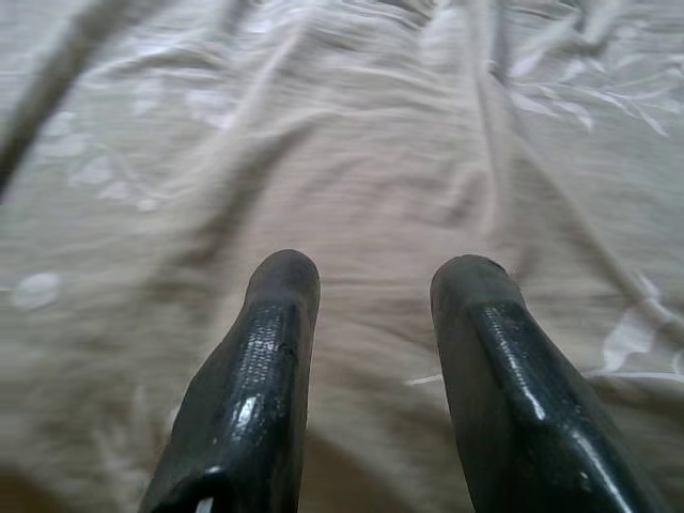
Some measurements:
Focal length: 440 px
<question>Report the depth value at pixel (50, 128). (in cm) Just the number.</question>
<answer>25</answer>
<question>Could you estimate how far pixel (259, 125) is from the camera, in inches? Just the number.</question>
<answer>10</answer>
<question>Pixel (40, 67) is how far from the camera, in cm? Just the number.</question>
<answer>27</answer>
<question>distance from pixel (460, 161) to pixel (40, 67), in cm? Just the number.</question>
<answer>27</answer>
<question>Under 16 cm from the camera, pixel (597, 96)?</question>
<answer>No.</answer>
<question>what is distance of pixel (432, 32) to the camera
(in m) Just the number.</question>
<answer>0.33</answer>
